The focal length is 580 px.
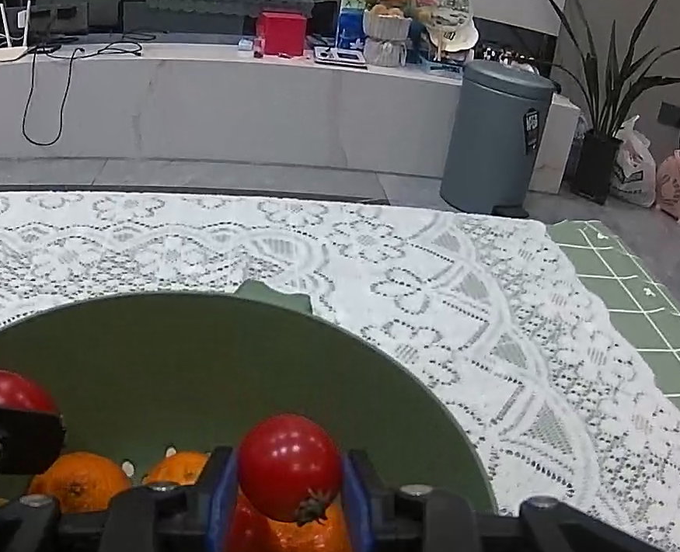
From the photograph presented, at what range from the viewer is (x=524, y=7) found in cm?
175.2

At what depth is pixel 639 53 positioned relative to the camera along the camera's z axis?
1808 millimetres

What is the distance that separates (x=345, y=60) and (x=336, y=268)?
1.339 m

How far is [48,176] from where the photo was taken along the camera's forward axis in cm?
148.8

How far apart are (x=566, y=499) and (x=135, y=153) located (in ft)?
5.216

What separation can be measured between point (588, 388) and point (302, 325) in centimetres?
21.7

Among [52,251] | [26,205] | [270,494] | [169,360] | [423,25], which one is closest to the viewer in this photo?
[270,494]

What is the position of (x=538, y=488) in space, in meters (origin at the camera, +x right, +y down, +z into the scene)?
(0.102, 0.105, 0.268)

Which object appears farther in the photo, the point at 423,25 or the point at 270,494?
the point at 423,25

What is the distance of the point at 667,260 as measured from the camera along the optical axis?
5.201 feet

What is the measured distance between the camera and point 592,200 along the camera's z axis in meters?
1.872

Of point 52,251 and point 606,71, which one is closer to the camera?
point 52,251

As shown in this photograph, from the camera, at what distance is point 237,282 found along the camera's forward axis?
38.9 centimetres

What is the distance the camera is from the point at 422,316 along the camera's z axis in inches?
15.18

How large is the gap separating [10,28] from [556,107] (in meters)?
1.721

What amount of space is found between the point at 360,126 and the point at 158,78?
1.938ft

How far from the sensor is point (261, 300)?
0.743 ft

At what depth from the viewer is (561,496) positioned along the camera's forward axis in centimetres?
26.4

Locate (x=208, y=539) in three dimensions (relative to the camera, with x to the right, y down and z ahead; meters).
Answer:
(-0.022, 0.044, 0.090)

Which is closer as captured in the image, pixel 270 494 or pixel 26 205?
pixel 270 494

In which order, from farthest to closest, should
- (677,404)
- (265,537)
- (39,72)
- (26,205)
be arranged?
(39,72)
(26,205)
(677,404)
(265,537)

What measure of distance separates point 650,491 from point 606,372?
0.337 ft

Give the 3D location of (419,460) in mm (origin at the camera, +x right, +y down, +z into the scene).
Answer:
(28, 64, 195)
